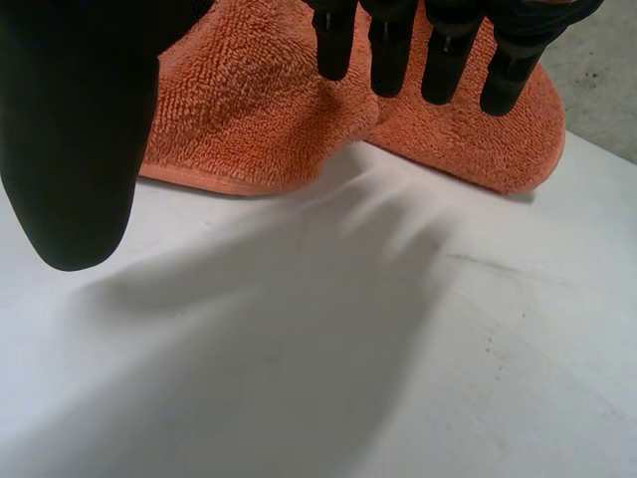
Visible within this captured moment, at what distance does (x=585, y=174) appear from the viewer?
405 millimetres

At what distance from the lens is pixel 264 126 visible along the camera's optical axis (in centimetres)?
18.4

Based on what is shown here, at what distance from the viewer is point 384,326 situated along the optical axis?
5.87 inches

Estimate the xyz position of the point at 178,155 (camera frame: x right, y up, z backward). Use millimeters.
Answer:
(-60, 35, -173)

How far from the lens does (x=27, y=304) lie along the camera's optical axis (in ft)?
0.38

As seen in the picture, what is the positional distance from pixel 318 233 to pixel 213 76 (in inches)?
3.23

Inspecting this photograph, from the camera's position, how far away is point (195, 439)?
0.329ft

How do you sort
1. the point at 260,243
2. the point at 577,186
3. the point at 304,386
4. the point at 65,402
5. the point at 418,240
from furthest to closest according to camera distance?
the point at 577,186, the point at 418,240, the point at 260,243, the point at 304,386, the point at 65,402

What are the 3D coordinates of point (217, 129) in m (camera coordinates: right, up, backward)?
(-0.044, 0.048, -0.176)

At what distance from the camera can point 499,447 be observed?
4.87 inches

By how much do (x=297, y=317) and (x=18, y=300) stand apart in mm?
85

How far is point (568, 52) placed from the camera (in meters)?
0.55

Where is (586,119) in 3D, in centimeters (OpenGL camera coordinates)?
(39.6, 17.0, -56.5)

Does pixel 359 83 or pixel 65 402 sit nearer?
pixel 65 402

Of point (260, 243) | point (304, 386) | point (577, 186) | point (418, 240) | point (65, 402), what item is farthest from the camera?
point (577, 186)

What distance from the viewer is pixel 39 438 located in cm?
9.1

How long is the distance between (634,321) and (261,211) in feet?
0.67

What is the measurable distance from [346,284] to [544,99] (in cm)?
19.6

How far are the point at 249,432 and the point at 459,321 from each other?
0.325ft

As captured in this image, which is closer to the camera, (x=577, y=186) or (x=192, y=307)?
(x=192, y=307)

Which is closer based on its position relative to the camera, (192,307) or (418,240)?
(192,307)

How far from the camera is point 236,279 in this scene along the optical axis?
0.476ft

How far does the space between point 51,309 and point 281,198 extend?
107mm
